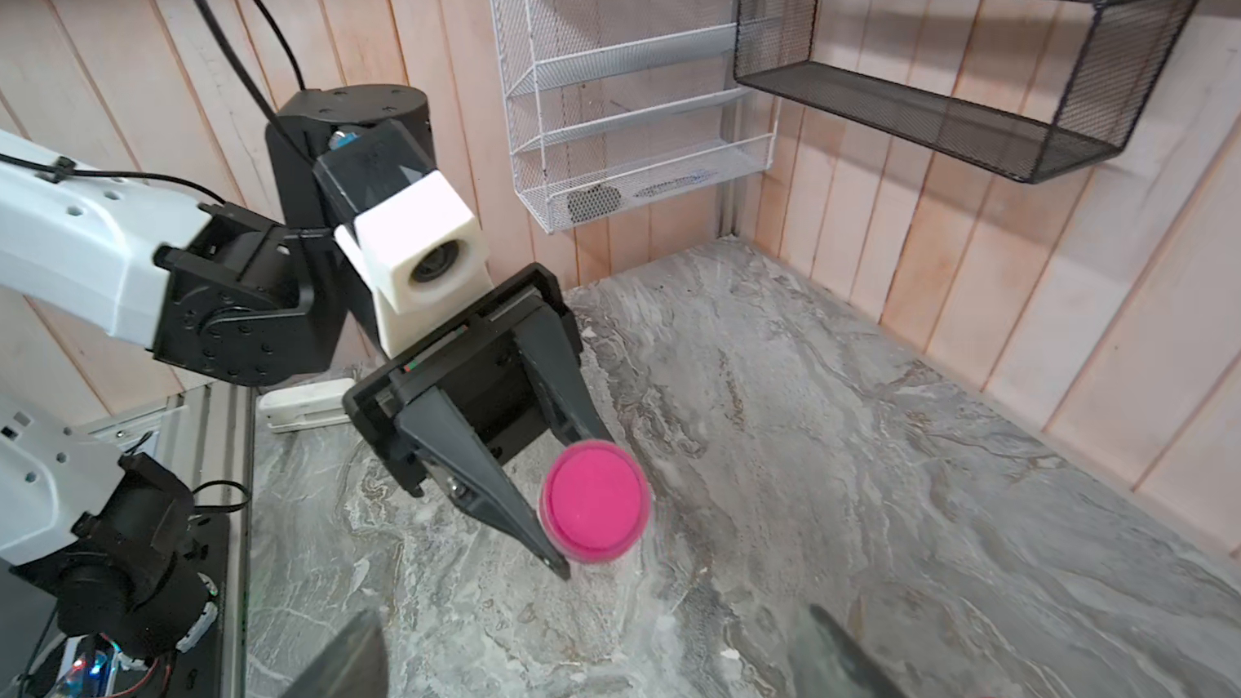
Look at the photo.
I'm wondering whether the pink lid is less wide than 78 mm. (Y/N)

Y

